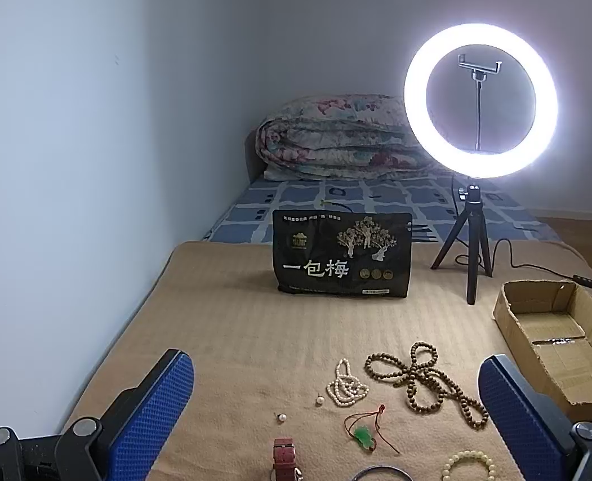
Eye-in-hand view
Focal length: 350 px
Prompt: how far away is the point at <386, 262> from the camera in this shot
I need it in m. Just the number.
Response: 0.564

Prompt: Pick the nearer of the point at <292, 65> and the point at <510, 343>.
Response: point at <510, 343>

Prompt: Work out how far the point at <395, 11> is from the camera's viewpoint. I need it in m. Just the number.
Response: 1.407

Prompt: How far away from the viewer does the point at <224, 307> sit, in m? Just the number.
Response: 0.582

Prompt: Guess how far the point at <72, 48> is from the lens. I need it in m. Just the number.
Response: 0.372

Prompt: How far is the point at <384, 402> from me, looking through this camera, in m? Just the number.
Response: 0.375

